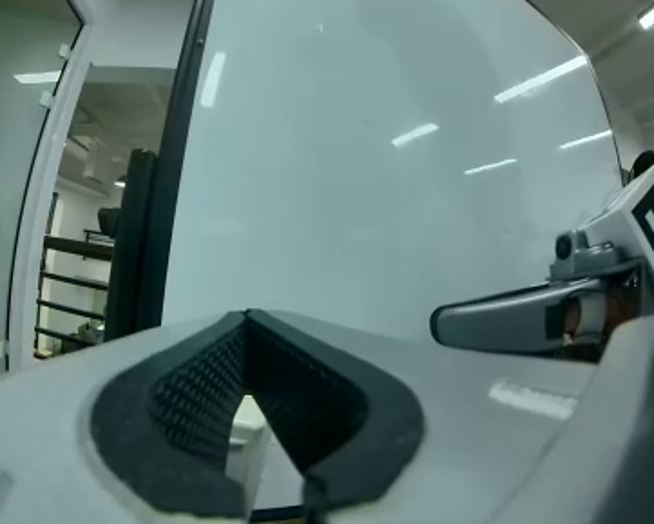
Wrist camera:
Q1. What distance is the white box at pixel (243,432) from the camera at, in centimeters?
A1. 14.5 centimeters from the camera.

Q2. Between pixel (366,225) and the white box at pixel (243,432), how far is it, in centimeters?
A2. About 18.2 centimeters.

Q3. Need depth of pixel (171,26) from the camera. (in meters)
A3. The camera is 1.052 meters from pixel (171,26).

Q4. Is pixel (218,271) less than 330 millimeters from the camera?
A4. yep

